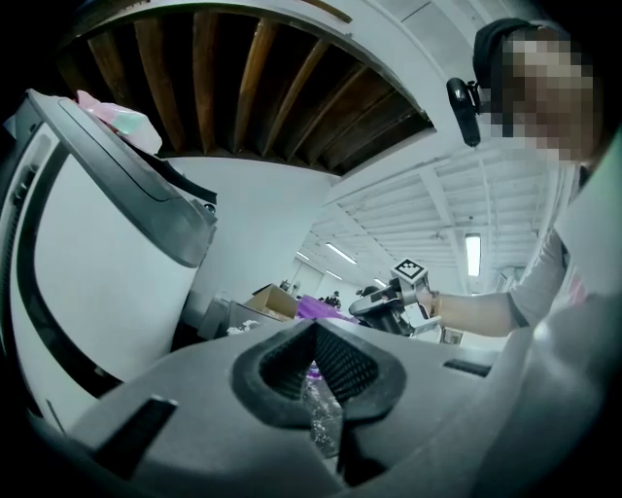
1. Estimate the camera's range to point [234, 123].
About 81.8 centimetres from the camera.
2. Using depth, how far is point [328, 141] from point [434, 191]?
121.3 centimetres or so.
3. From the camera's point of view, which is nearer: point [334, 221] or point [213, 164]?
That's point [213, 164].
4. How far off is point [328, 141] from whoever took this picture?
Close to 118.5 centimetres.
5. What's the camera's distance to point [434, 191]?
122.9 centimetres, roughly.
6. How far are point [213, 164] and point [234, 123] from each other?
It's about 49.5 centimetres.
